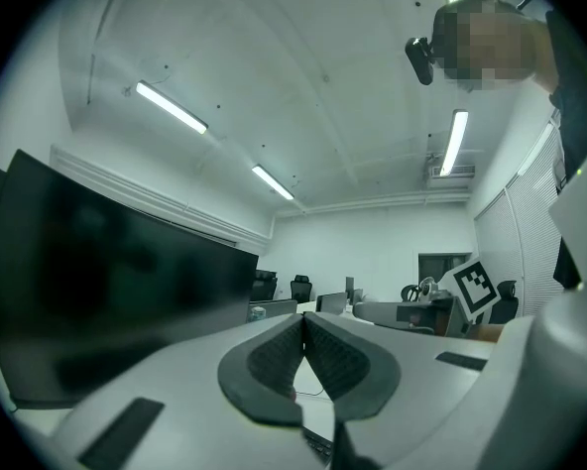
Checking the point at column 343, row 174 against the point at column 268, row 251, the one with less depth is the point at column 343, row 174.
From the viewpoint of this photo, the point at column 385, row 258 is 2.9 m away.
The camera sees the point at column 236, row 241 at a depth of 4.1 m.
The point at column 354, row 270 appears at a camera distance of 3.2 m.
